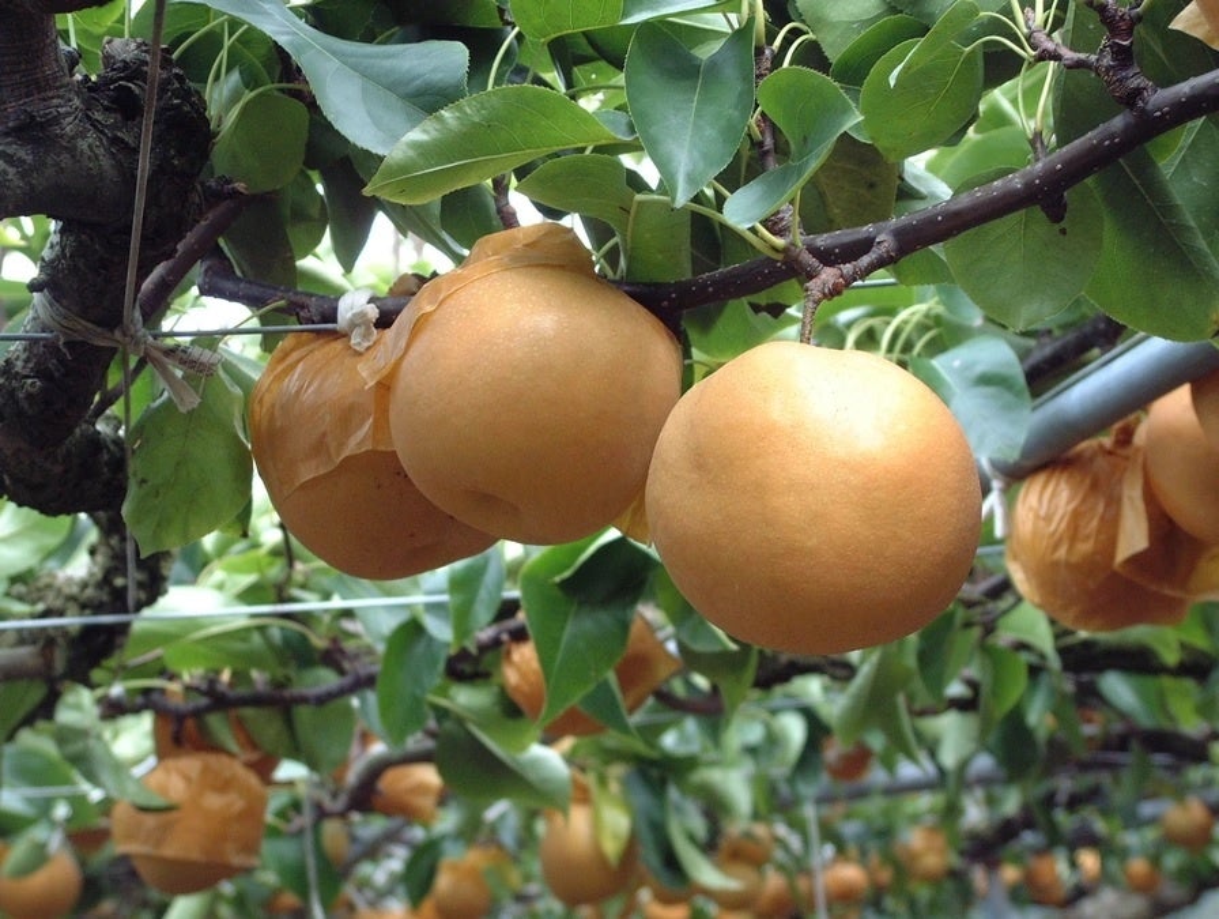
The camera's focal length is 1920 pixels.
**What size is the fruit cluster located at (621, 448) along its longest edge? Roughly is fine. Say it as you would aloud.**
Two hundred twenty millimetres.

